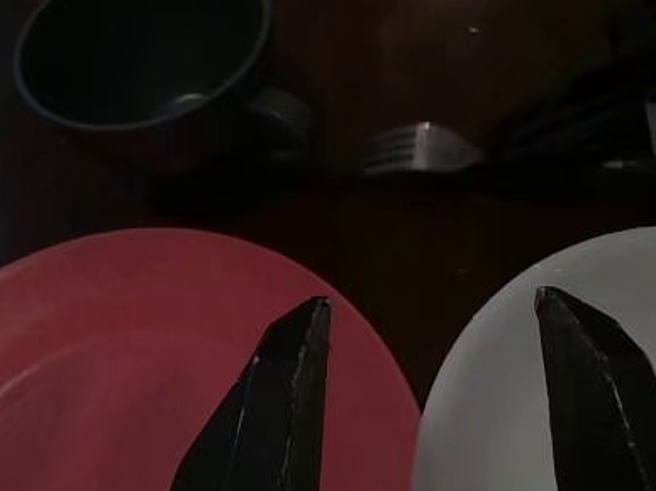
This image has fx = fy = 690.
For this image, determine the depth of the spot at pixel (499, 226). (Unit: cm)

26.8 cm

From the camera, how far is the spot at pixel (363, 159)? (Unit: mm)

297 mm

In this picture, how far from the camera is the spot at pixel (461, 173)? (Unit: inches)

10.9 in

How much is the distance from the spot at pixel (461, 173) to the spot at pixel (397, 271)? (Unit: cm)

4.8 cm

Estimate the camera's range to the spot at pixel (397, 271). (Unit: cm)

26.7 cm

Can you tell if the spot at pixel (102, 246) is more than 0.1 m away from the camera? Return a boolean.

true

